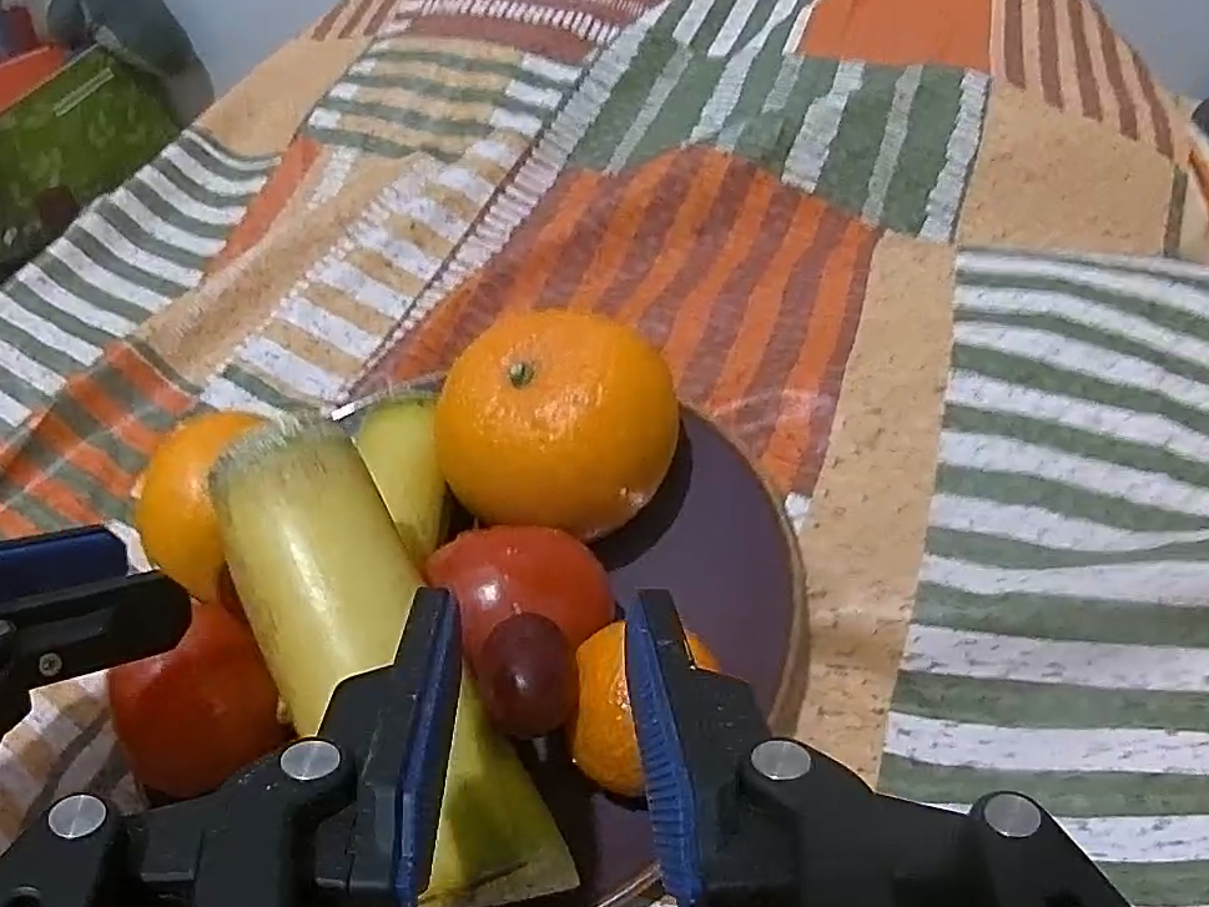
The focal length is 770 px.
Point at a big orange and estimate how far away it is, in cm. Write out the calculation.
Location: (555, 422)
Edges: (430, 403), (677, 440)
Size in the image = sqrt((677 - 430)^2 + (440 - 403)^2) = 250 px
Physical size ≈ 6.8 cm
Depth = focal length * physical size / size in the image = 770 * 6.8 / 250 = 20.9 cm
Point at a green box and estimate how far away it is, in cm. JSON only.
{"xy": [54, 156], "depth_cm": 121.3}
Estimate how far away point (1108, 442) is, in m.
0.191
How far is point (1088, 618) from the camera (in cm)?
15.3
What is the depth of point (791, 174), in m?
0.321
